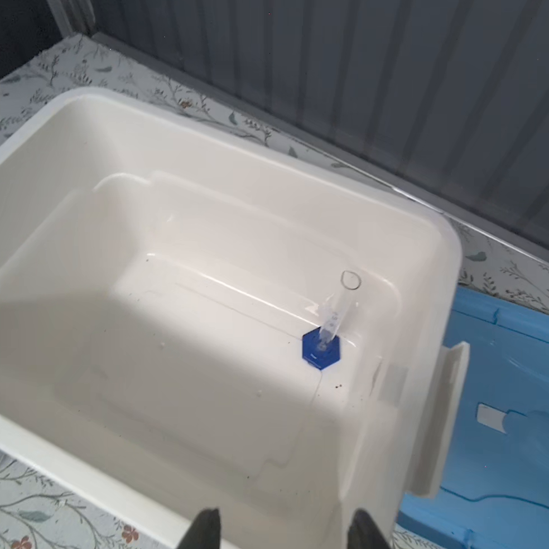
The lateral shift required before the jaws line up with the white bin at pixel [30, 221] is 20 cm left.
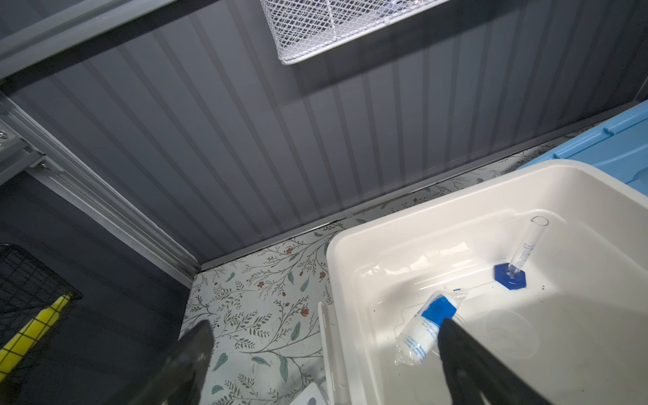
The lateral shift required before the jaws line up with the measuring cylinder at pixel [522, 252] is 28 cm right.
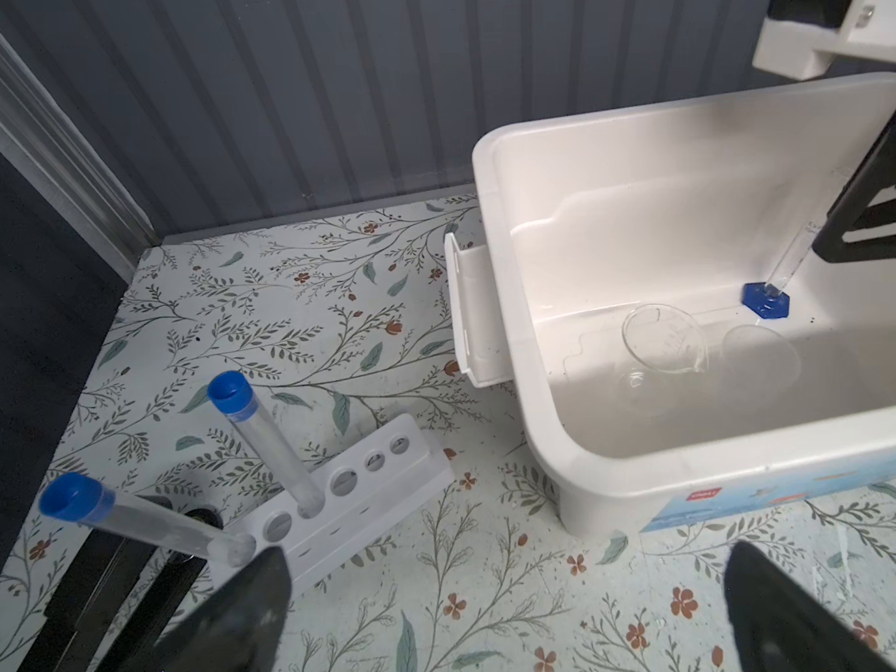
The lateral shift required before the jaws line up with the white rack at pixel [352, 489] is 10 cm left.
